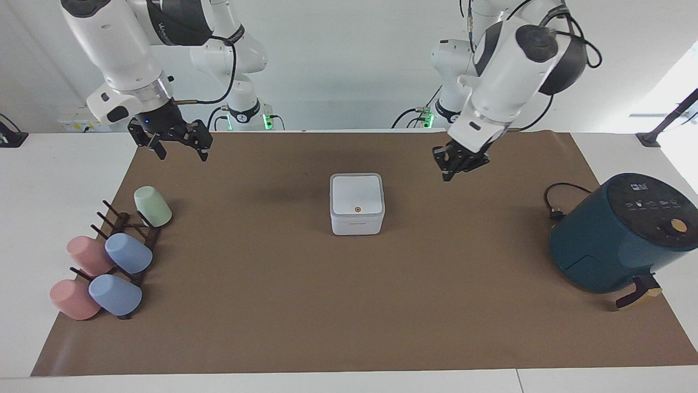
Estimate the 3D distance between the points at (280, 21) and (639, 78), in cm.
196.4
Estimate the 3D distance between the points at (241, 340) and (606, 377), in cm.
87.6
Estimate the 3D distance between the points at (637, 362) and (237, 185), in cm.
118.5
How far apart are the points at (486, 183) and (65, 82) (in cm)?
205.3
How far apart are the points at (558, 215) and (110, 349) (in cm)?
127.7
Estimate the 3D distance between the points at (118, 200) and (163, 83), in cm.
65.6
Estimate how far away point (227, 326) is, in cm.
83.7
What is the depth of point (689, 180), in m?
1.15
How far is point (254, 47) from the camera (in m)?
1.09
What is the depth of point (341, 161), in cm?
116.5
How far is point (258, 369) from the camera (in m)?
0.78
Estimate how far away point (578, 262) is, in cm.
86.2
